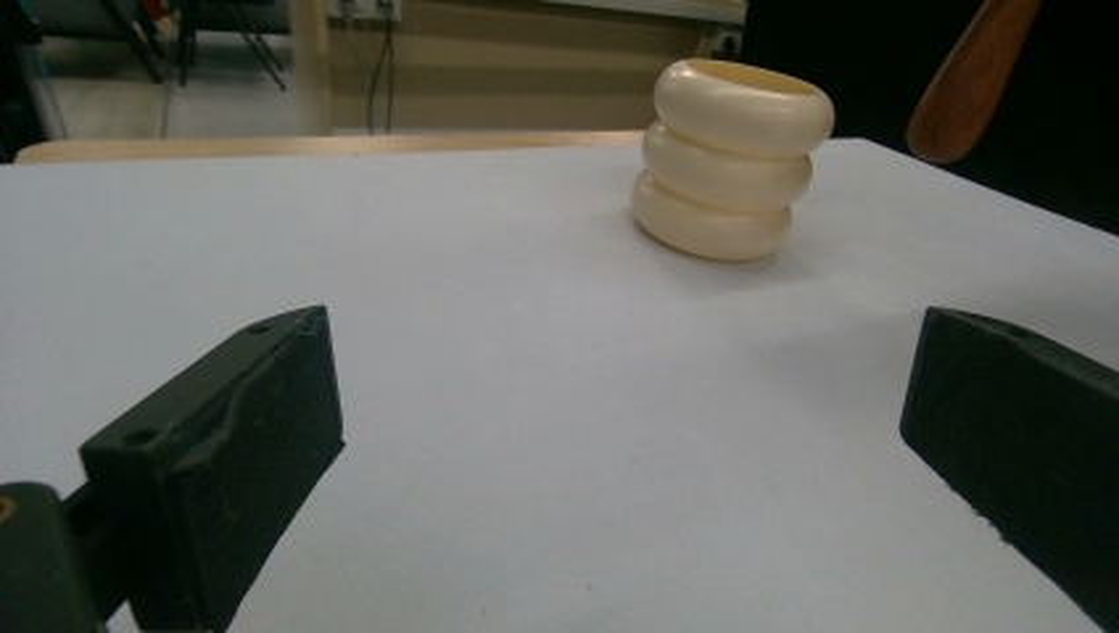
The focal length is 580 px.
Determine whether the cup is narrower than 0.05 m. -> no
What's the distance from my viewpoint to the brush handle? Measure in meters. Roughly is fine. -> The camera's distance to the brush handle comes out to 0.25 m.
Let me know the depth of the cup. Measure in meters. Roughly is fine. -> The estimated depth of the cup from the camera is 0.31 m.
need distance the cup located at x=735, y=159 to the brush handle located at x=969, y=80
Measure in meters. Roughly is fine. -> The vector from the cup to the brush handle has a length of 0.11 m.
